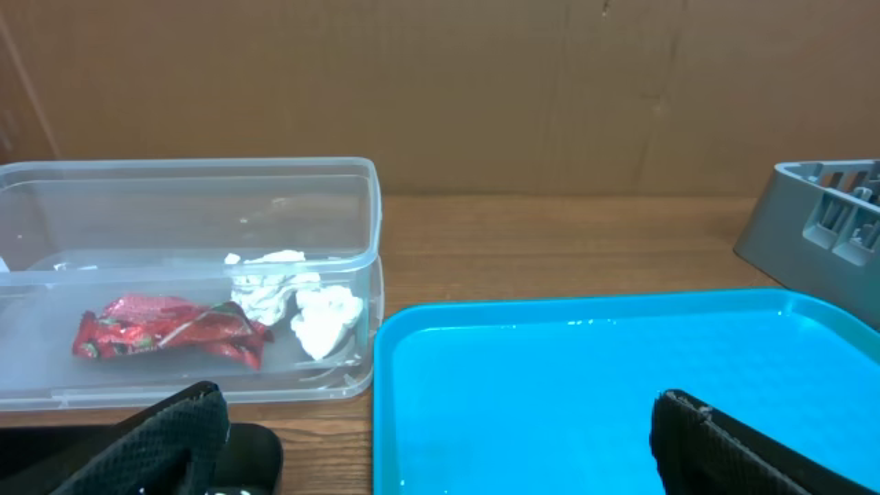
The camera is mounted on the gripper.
How far off is the red wrapper at <145, 323> from the hand's fingertips (millimeters)? A rough figure will do.
265 millimetres
